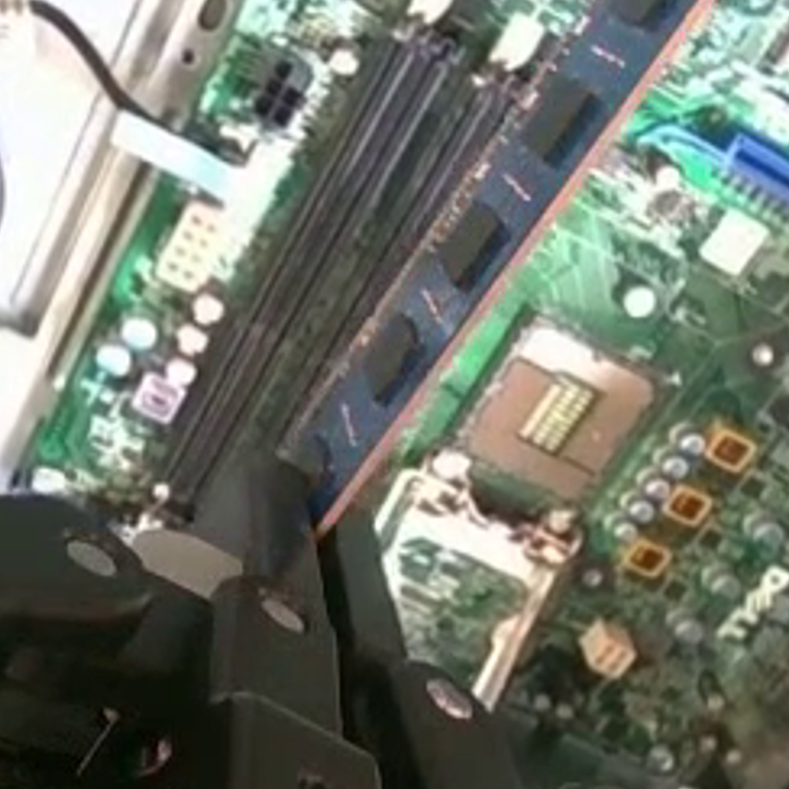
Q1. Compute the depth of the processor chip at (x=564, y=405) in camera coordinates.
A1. It's roughly 13.2in from the lens.

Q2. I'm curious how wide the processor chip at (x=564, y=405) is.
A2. 1.5in wide.

